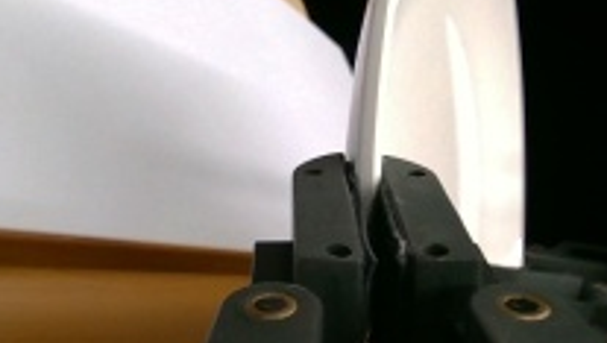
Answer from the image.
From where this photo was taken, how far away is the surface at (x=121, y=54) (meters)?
Approx. 0.298m
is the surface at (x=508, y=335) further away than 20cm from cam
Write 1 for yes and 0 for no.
0
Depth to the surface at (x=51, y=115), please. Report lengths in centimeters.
Approx. 24.2cm
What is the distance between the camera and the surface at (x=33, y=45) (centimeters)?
Approx. 25.1cm
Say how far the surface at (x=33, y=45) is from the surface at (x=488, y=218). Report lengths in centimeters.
Approx. 19.0cm
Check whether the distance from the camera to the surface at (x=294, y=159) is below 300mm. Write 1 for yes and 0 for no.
0
